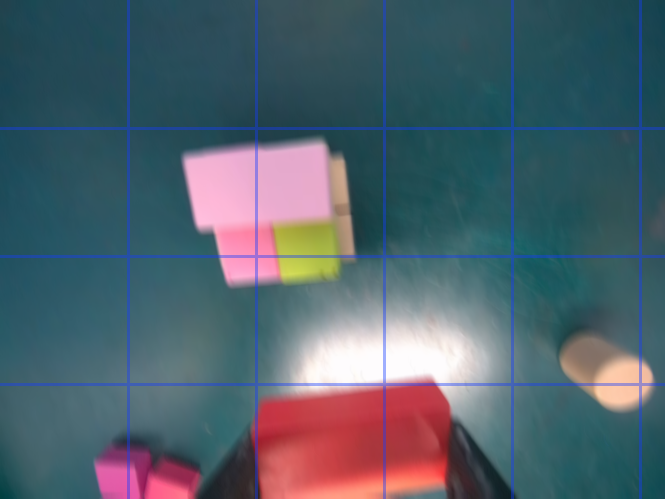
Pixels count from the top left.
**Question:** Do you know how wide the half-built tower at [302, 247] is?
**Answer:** 7.4 cm

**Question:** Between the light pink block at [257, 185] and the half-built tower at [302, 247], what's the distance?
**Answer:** 3.4 cm

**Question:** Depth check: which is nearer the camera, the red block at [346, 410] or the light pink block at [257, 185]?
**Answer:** the red block

